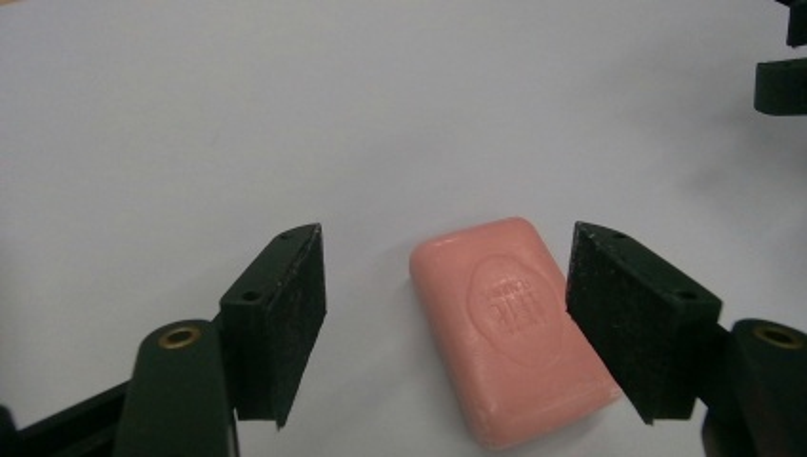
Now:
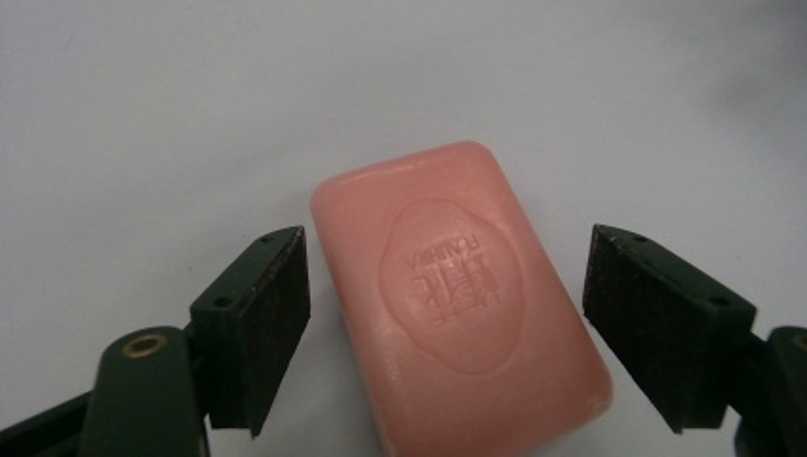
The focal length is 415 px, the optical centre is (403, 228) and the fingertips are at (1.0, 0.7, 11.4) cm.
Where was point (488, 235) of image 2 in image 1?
[535, 279]
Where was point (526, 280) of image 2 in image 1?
[563, 309]
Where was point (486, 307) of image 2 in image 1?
[538, 325]
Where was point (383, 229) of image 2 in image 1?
[466, 274]
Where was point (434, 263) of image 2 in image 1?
[502, 297]
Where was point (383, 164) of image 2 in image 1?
[461, 231]
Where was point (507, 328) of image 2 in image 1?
[552, 339]
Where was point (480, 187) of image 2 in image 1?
[528, 248]
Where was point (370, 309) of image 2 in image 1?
[462, 325]
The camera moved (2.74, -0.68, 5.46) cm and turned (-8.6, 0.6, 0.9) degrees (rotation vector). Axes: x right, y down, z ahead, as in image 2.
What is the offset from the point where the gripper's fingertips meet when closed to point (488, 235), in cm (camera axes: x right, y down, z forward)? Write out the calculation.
In image 1: (535, 279)
Lens distortion: small
With the camera's turn undone = (535, 279) rotated by (8.6, -0.6, -0.9) degrees = (530, 214)
Parallax in x = 530 - 488 = 42 px
Pixels from centre = 530 - 403 = 127 px
Depth = (focal length · move right - pixels from centre · move ahead) / parallax = (415 · 2.74 - 127 · 5.46) / 42 = (1137.1 - 693.42) / 42 = 443.68 / 42 = 10.6 cm
Right of the camera = (x - centre x) · depth / focal length = (488 - 403) · 10.6 / 415 = 2.2 cm
Down from the camera = (y - centre y) · depth / focal length = (235 - 228) · 10.6 / 415 = 0.2 cm
From the fingertips = (right, down, depth) - fingertips = (2.2, 0.2, 10.6) - (1.0, 0.7, 11.4) = (1.2, -0.5, -0.8) cm
Would the fingertips close on that exact spot? yes
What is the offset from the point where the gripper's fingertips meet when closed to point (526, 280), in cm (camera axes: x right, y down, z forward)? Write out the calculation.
In image 1: (563, 309)
Lens distortion: small
With the camera's turn undone = (563, 309) rotated by (8.6, -0.6, -0.9) degrees = (556, 243)
Parallax in y = 243 - 280 = -37 px
Pixels from centre = 243 - 228 = 15 px
Depth = (focal length · move down - pixels from centre · move ahead) / parallax = (415 · (-0.68) - 15 · 5.46) / (-37) = (-282.2 - 81.9) / (-37) = -364.1 / (-37) = 9.8 cm
Right of the camera = (x - centre x) · depth / focal length = (526 - 403) · 9.8 / 415 = 2.9 cm
Down from the camera = (y - centre y) · depth / focal length = (280 - 228) · 9.8 / 415 = 1.2 cm
From the fingertips = (right, down, depth) - fingertips = (2.9, 1.2, 9.8) - (1.0, 0.7, 11.4) = (1.9, 0.5, -1.6) cm
Would the fingertips close on that exact spot? yes
